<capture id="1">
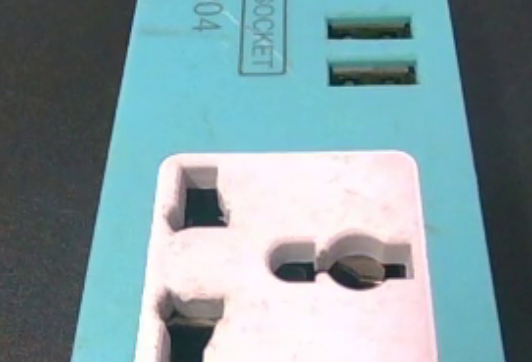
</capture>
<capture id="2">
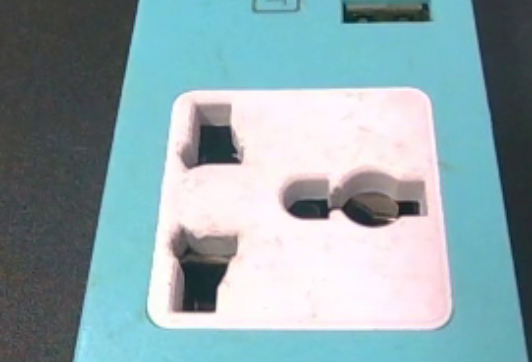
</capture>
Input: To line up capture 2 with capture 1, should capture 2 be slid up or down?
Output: Down
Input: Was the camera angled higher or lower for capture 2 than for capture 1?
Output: Lower
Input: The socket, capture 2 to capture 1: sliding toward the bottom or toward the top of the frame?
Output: Toward the bottom
